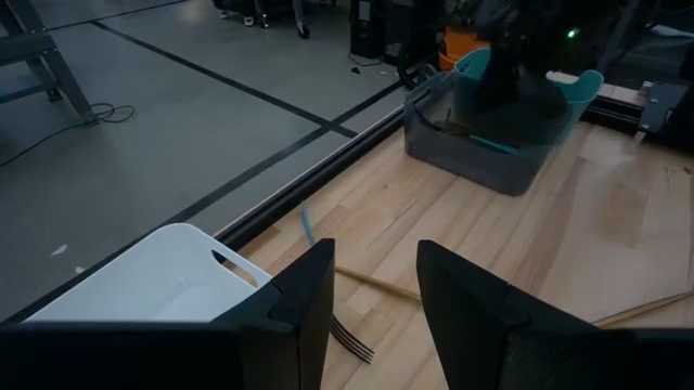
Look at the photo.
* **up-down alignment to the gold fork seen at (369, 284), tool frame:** down 146 millimeters
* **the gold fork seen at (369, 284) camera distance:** 351 millimeters
